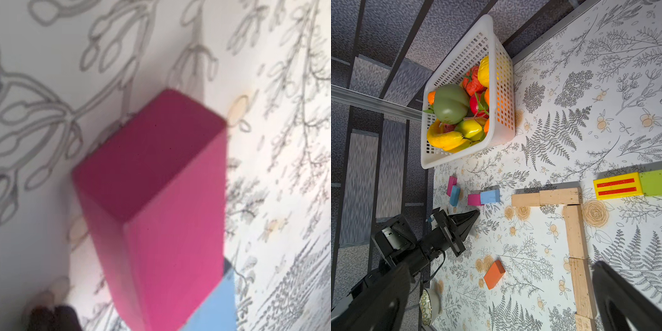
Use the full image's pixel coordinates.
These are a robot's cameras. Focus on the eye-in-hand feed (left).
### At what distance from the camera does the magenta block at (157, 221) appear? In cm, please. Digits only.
8.1

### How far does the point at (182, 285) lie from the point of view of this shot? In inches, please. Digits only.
4.2

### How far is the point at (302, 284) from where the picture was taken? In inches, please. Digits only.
13.5

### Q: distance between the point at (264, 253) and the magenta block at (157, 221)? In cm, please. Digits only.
15.0

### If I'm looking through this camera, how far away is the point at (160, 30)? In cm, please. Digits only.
7.8

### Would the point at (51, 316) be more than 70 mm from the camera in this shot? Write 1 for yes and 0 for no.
1

